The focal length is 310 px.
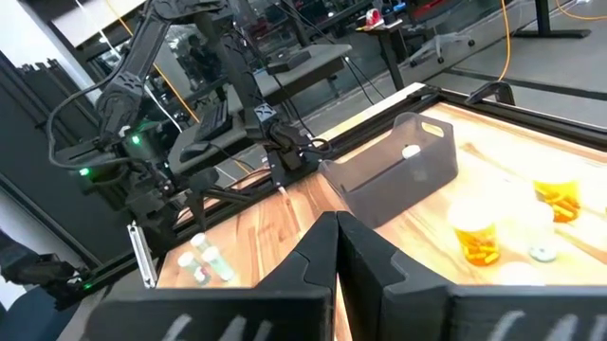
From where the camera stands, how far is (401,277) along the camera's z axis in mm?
61

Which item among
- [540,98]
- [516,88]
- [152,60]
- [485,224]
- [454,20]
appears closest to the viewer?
[485,224]

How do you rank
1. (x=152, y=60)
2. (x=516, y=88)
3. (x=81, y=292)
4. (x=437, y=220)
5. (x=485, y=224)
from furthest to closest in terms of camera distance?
(x=516, y=88) > (x=81, y=292) > (x=152, y=60) > (x=437, y=220) > (x=485, y=224)

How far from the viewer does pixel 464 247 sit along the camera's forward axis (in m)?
0.334

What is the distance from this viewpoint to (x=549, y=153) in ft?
1.387

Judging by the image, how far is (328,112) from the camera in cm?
346.7

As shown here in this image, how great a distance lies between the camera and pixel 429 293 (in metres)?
0.040

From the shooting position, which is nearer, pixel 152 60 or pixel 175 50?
pixel 152 60

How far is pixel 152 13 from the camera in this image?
50.7 cm

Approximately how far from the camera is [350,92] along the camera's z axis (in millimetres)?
3580

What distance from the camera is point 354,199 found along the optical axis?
1.389 feet

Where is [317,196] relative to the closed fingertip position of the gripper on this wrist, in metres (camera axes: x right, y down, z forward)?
(0.002, 0.033, 0.494)

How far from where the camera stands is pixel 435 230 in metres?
0.404

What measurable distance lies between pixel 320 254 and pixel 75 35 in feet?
12.836

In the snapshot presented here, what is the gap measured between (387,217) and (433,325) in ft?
1.408

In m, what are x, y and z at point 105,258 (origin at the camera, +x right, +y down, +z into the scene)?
(-1.723, 0.739, 2.552)

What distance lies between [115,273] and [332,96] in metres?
3.154

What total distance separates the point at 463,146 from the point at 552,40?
2.888m

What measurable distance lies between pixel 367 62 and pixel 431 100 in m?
2.985

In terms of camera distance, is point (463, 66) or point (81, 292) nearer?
point (81, 292)

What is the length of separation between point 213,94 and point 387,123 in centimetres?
296.3

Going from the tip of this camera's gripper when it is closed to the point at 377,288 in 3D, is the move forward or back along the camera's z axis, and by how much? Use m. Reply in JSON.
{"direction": "back", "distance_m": 0.050}

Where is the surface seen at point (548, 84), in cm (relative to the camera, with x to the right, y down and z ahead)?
(160.2, -57.6, 204.8)

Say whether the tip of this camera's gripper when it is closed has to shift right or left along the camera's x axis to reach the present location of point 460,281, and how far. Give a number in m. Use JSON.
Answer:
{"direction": "right", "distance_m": 0.152}

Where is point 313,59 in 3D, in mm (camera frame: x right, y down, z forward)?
(9, -392, 1083)

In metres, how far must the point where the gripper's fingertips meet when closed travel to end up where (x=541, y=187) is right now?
0.316

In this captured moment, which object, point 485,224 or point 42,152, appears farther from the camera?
point 42,152
